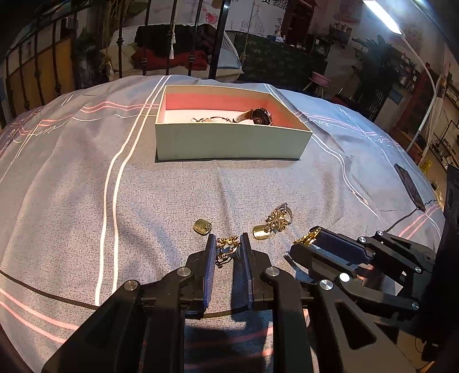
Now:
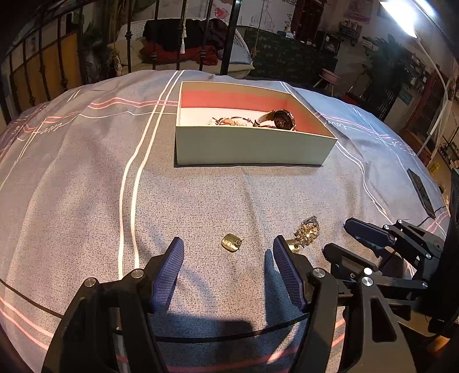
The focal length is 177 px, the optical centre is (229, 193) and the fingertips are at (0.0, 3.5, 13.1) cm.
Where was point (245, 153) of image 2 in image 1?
[220, 147]
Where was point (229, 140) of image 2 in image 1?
[206, 136]
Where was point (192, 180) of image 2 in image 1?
[169, 172]
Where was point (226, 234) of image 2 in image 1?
[198, 219]
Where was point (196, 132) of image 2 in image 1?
[174, 129]
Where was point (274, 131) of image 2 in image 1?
[248, 126]
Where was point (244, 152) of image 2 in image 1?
[219, 147]
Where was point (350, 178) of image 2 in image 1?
[328, 170]
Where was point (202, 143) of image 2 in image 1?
[179, 139]
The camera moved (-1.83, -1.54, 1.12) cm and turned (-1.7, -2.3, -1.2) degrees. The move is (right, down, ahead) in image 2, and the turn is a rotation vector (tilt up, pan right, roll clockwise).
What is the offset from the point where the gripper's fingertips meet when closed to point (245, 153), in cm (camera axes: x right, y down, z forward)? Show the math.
Same point in image 1: (220, 147)
Lens distortion: small
Without the rotation = (220, 147) rotated by (1.7, 2.3, 1.2) degrees = (228, 141)
Disparity in x = 228 − 245 = -17 px
Pixels from centre = 228 − 229 = -1 px
Depth = (focal length × move right − pixels from centre × move ahead) / disparity = (177 × (-1.83) − (-1) × 1.12) / (-17) = (-323.91 − (-1.12)) / (-17) = -322.79 / (-17) = 19.0 cm
Right of the camera = (x − centre x) × depth / focal length = (245 − 229) × 19.0 / 177 = 1.7 cm
Down from the camera = (y − centre y) × depth / focal length = (153 − 193) × 19.0 / 177 = -4.3 cm
From the fingertips = (right, down, depth) − fingertips = (1.7, -4.3, 19.0) − (0.0, 3.5, 13.1) = (1.7, -7.8, 5.9) cm
Between the fingers? no
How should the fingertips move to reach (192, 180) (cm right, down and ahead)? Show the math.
Same point in image 1: (169, 172)
Lens distortion: too large to triangulate
Depth ≈ 16.6 cm
Right of the camera = (x − centre x) × depth / focal length = (192 − 229) × 16.6 / 177 = -3.5 cm
Down from the camera = (y − centre y) × depth / focal length = (180 − 193) × 16.6 / 177 = -1.2 cm
From the fingertips = (right, down, depth) − fingertips = (-3.5, -1.2, 16.6) − (0.0, 3.5, 13.1) = (-3.5, -4.7, 3.5) cm
Between the fingers? no
